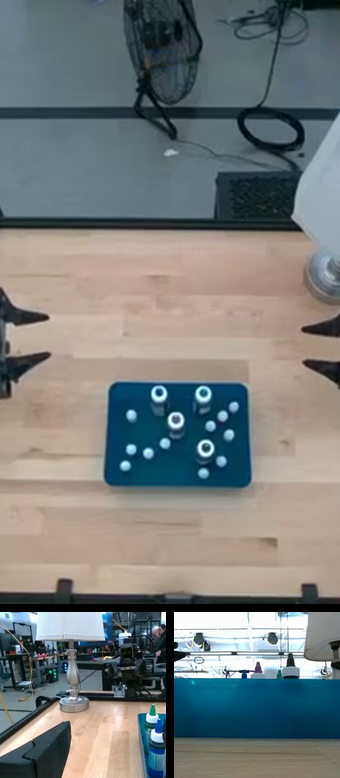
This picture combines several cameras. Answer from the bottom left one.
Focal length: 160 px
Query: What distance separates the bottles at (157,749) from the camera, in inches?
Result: ~10 inches
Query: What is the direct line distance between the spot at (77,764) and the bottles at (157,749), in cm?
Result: ~18 centimetres
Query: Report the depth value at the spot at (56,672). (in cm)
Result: ~479 centimetres
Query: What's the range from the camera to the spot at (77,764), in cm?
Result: ~35 centimetres
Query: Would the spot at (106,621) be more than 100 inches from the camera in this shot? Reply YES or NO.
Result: NO
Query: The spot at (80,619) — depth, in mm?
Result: ~503 millimetres
